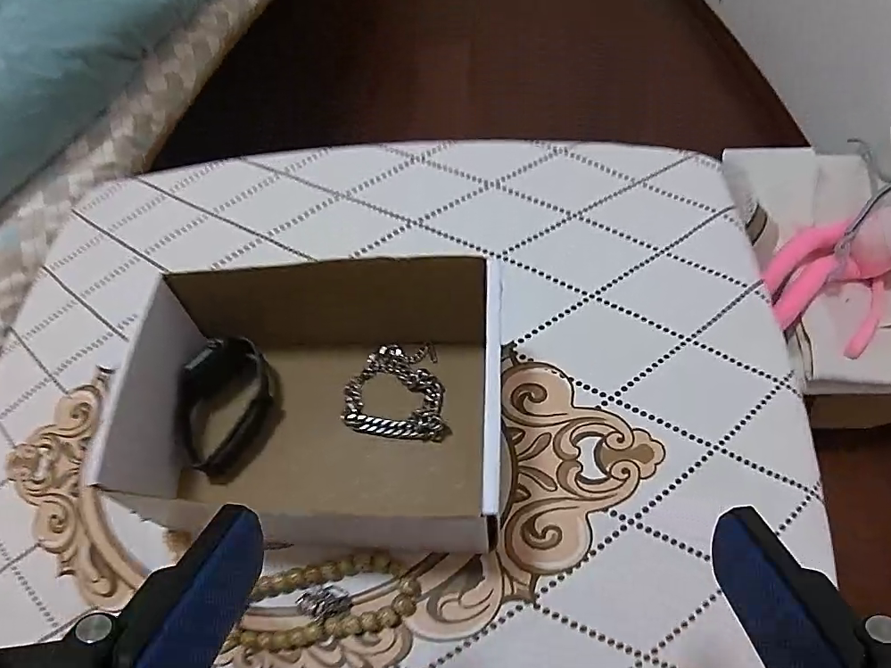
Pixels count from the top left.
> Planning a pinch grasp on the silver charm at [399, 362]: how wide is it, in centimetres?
The physical width of the silver charm at [399, 362] comes out to 5.4 cm.
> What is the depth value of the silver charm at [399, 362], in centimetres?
From the lens, the silver charm at [399, 362] is about 29.7 cm away.
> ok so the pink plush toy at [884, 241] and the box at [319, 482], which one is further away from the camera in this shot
Seen from the camera, of the pink plush toy at [884, 241] and the box at [319, 482] the further one is the pink plush toy.
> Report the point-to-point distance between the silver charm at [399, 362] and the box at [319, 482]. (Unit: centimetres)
Measured in 3D, the distance from the silver charm at [399, 362] to the box at [319, 482] is 7.8 cm.
